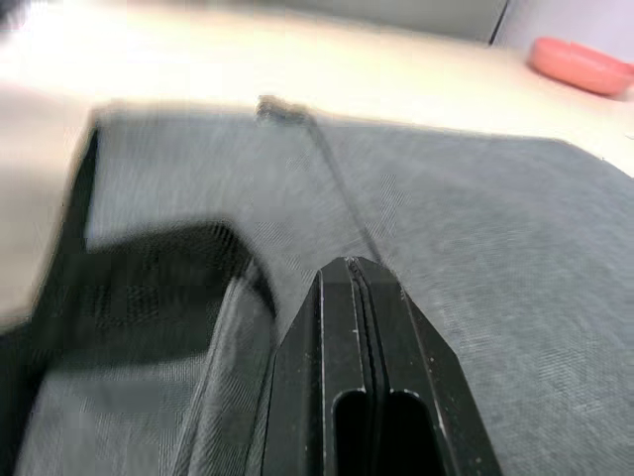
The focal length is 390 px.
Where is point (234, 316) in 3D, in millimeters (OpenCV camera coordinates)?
(-22, 22, 104)

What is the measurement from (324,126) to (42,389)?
187 millimetres

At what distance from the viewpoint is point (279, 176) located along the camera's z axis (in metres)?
0.185

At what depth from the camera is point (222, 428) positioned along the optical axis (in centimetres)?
8.0

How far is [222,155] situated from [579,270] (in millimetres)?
168

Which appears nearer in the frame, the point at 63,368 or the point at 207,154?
the point at 63,368

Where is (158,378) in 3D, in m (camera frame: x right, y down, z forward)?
(-0.042, 0.038, 0.101)

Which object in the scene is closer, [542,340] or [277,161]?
[542,340]

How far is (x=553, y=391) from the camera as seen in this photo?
0.109m

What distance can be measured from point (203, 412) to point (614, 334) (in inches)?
5.20

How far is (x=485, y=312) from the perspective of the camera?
0.417ft

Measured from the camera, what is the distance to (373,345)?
0.064 metres

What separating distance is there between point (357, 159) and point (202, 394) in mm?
150

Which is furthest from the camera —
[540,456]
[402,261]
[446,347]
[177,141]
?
[177,141]

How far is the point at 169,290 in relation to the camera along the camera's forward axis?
11.4 centimetres

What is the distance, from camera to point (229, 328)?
101 mm

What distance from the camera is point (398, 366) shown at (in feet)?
0.199

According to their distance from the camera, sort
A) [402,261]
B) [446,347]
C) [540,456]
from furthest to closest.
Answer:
[402,261] → [540,456] → [446,347]

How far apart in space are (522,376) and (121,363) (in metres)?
0.113

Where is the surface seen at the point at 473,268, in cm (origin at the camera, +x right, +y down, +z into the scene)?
(5.8, 1.2, 14.4)

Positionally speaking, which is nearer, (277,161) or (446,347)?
(446,347)

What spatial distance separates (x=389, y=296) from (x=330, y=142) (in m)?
0.158

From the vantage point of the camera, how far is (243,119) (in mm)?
223
